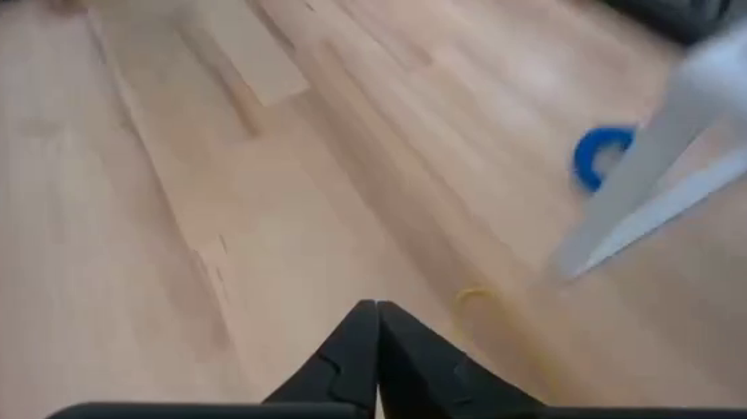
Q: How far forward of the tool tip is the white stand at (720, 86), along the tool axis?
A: 3.5 centimeters
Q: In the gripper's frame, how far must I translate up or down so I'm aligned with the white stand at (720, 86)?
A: up by 5.5 centimeters
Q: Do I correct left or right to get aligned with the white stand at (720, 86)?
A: right
